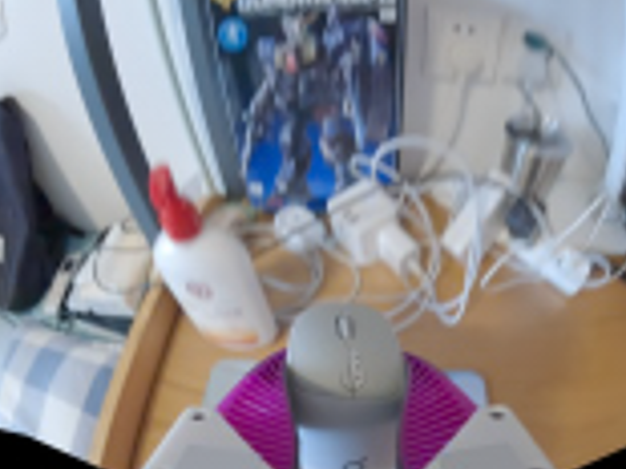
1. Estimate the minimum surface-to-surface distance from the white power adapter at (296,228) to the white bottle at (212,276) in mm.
81 mm
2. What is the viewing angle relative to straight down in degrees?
44 degrees
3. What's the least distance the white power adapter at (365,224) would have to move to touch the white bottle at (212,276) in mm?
116 mm
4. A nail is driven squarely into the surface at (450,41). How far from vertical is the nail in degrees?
80 degrees
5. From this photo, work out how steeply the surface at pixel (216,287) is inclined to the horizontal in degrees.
89 degrees
